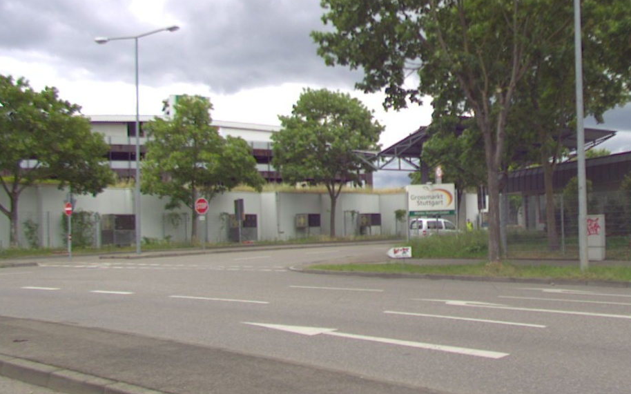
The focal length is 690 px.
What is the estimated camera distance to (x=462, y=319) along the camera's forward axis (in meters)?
9.86

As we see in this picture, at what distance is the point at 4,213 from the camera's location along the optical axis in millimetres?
47240

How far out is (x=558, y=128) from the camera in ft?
88.8

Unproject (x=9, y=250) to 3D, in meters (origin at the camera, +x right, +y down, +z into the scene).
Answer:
(-17.84, 3.12, 44.56)

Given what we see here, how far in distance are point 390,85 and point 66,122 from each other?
27.3 metres

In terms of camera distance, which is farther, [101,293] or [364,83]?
[364,83]

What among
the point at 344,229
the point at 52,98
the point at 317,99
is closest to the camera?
the point at 52,98

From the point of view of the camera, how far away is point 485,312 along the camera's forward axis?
34.8ft

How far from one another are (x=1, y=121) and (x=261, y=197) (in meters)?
23.2

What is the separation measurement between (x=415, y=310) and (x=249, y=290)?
7.14 m

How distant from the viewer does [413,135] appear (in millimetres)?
54224

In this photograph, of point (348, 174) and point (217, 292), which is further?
point (348, 174)

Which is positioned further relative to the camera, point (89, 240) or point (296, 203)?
point (296, 203)

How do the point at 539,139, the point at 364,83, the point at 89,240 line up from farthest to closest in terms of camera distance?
1. the point at 89,240
2. the point at 539,139
3. the point at 364,83

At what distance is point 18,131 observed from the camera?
43804 mm

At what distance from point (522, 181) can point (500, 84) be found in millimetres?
15925

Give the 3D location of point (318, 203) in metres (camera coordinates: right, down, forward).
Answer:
(0.49, 0.63, 64.55)

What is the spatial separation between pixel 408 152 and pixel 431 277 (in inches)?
1325

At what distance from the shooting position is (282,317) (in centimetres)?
1111

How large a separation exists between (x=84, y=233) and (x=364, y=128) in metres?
23.6

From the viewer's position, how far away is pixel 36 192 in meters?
48.9

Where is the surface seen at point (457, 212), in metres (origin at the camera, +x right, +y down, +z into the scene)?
(6.03, 0.66, 28.68)

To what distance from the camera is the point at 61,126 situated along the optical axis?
145 ft
